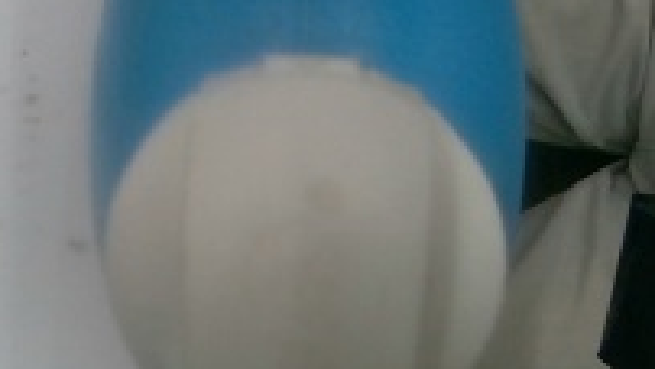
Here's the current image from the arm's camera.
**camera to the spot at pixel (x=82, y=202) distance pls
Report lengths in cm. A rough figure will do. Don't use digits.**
Thirty-three centimetres.

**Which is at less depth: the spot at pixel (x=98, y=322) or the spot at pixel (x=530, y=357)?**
The spot at pixel (x=98, y=322).

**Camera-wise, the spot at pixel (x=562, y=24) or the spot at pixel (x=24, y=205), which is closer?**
The spot at pixel (x=24, y=205).

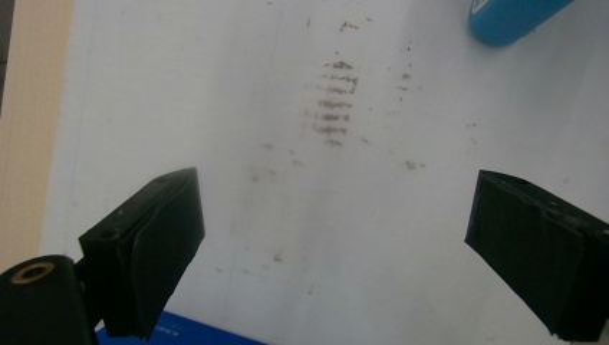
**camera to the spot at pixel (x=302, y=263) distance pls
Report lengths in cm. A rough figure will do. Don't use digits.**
Twenty-eight centimetres.

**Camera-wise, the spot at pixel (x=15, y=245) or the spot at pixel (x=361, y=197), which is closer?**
The spot at pixel (x=361, y=197).

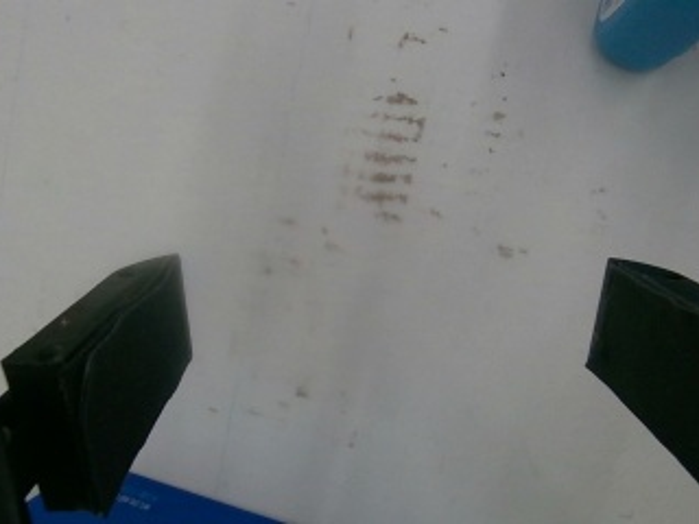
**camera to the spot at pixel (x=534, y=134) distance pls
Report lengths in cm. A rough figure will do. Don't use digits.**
Twenty-six centimetres.

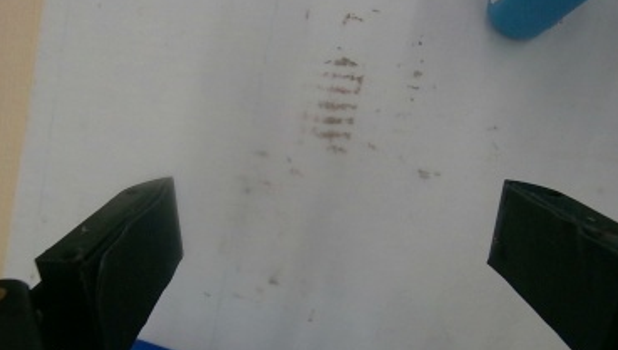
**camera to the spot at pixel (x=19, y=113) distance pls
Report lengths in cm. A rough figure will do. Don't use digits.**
Thirty-one centimetres.

